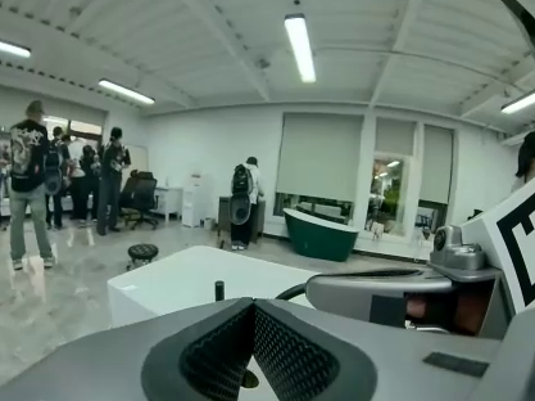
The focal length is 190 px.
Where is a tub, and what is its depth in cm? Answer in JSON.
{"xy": [321, 239], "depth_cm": 285.6}
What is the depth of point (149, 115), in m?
4.75
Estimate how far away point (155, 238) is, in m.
3.02
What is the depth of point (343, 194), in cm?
347.0
